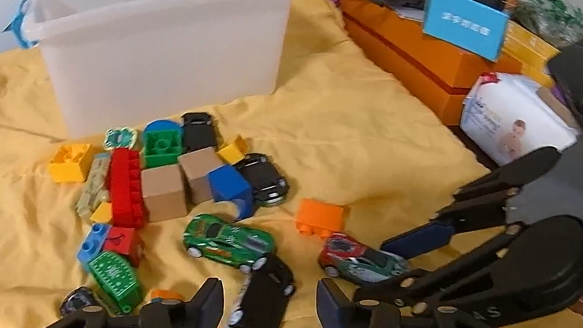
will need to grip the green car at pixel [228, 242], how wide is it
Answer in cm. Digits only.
2.7
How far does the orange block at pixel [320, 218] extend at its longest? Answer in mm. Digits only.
35
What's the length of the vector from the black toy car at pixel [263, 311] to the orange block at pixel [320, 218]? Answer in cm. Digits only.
8.6
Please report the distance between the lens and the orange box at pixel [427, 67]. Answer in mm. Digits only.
389
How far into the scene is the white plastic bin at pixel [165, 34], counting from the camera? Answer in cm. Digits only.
27.5
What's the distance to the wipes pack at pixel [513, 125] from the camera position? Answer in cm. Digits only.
30.9
